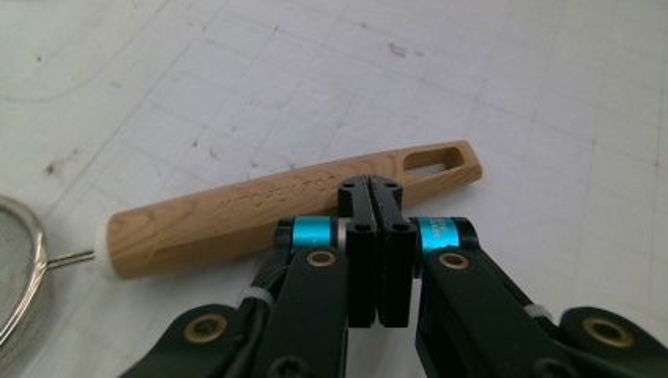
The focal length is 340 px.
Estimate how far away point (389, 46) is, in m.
0.155
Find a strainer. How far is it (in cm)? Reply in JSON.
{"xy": [25, 295], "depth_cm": 10.6}
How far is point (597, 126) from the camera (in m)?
0.139
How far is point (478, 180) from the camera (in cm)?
12.8
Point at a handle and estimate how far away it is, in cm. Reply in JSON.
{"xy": [196, 229], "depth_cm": 9.9}
